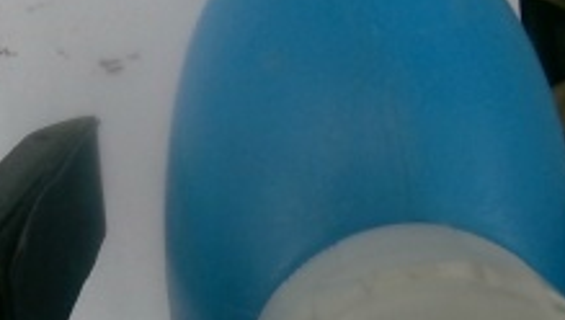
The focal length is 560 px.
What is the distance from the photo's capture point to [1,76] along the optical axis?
21.7 centimetres

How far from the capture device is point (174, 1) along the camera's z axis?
21.4cm

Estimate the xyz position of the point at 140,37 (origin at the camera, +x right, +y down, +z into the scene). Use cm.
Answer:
(-5.7, -4.9, 21.6)

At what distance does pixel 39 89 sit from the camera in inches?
8.64

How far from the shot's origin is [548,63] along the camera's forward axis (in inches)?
18.64

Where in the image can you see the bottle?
[370,140]

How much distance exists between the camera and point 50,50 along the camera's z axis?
8.50 inches

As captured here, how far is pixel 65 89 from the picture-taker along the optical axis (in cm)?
22.0

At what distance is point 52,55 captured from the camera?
0.216 metres

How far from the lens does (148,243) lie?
0.781 feet
